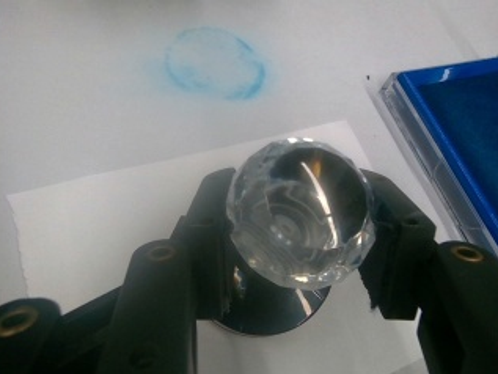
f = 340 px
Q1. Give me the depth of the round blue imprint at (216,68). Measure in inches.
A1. ~6.5 inches

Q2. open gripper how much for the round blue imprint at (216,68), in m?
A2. ~0.049 meters

